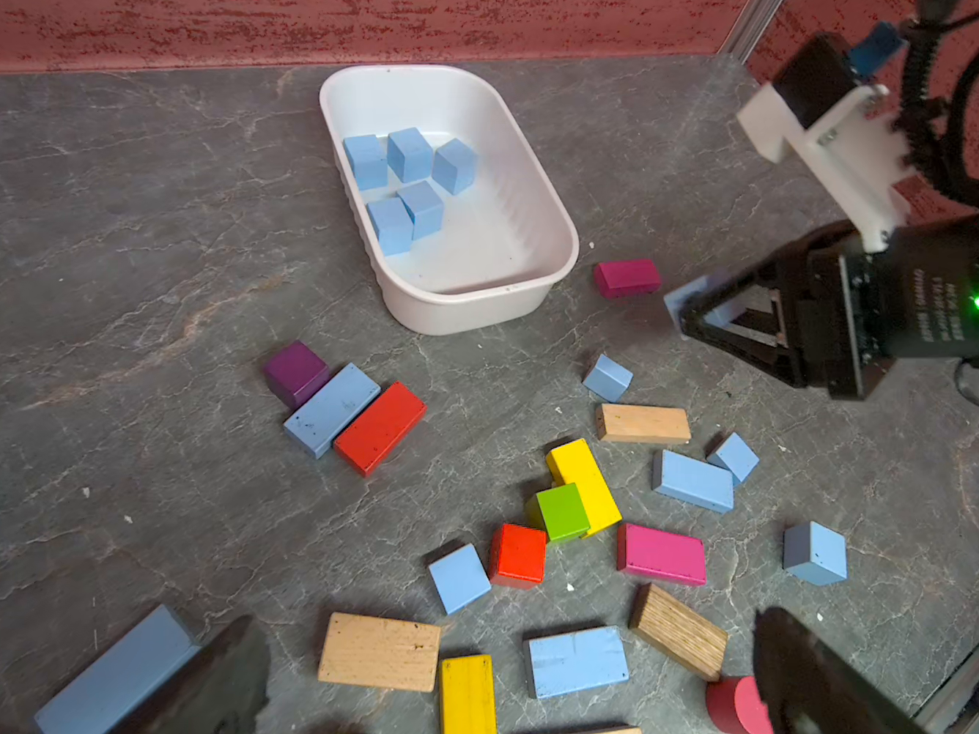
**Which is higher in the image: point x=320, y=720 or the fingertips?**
the fingertips

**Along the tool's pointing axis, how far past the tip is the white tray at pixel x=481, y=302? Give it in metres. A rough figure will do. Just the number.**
0.27

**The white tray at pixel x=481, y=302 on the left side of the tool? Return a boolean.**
true

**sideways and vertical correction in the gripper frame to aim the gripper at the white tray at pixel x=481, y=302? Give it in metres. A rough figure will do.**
left by 0.02 / down by 0.04

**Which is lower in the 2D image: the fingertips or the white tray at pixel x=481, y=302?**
the fingertips

